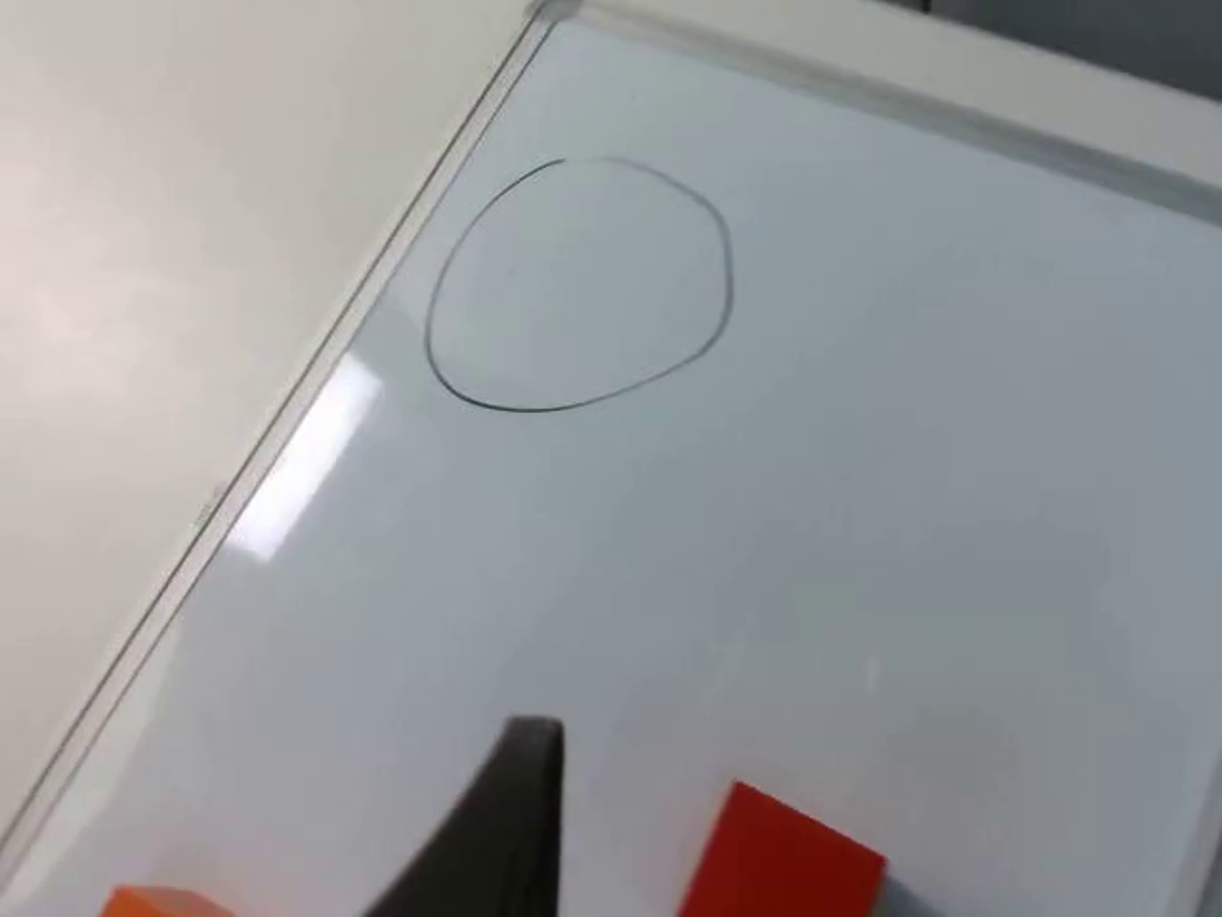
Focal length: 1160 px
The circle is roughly 12.7 cm across.
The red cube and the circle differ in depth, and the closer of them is the red cube.
